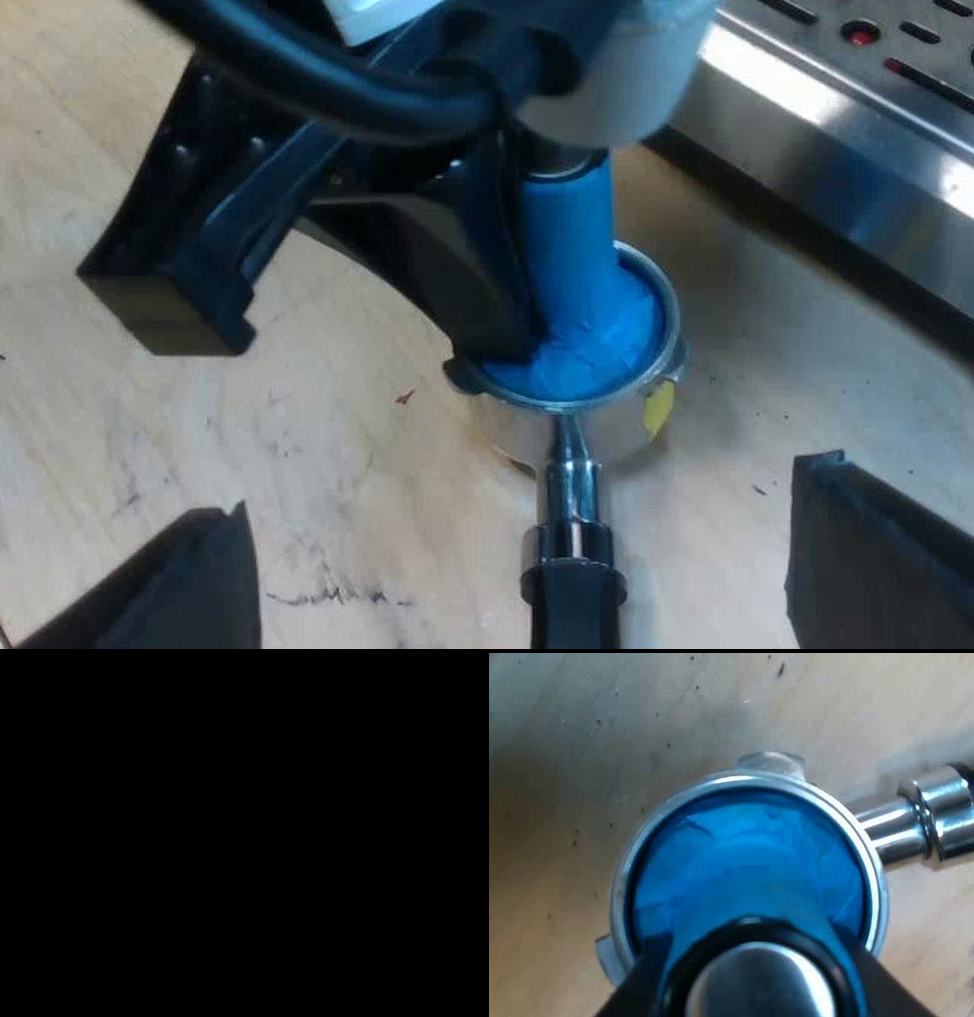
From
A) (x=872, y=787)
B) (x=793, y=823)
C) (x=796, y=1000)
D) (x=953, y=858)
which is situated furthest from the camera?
(x=872, y=787)

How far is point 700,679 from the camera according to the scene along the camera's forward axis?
15.1 cm

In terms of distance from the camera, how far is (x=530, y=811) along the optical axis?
150 mm

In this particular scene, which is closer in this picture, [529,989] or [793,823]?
[793,823]

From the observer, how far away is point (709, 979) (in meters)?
0.070

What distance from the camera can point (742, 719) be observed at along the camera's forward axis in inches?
6.01

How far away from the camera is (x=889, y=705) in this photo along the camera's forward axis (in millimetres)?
156

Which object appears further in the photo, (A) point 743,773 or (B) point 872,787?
(B) point 872,787

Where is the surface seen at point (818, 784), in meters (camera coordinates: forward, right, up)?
(0.156, 0.024, 0.014)

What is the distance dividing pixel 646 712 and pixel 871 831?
64 millimetres

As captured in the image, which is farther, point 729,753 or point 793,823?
point 729,753

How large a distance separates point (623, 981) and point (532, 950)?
0.221 ft

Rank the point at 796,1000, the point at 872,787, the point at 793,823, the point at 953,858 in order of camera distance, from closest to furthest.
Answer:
the point at 796,1000
the point at 793,823
the point at 953,858
the point at 872,787

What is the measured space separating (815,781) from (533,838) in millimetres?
75

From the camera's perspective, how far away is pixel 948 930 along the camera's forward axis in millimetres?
163

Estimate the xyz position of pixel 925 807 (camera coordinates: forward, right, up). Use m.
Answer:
(0.138, 0.046, 0.007)

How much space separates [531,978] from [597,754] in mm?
61

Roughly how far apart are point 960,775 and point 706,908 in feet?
0.281

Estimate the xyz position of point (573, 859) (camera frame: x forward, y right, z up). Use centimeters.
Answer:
(15.2, -4.1, -0.6)

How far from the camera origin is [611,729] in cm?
15.0

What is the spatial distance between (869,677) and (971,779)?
0.039m

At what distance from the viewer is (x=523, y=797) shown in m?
0.149

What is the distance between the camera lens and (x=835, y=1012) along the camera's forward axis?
7.2 cm
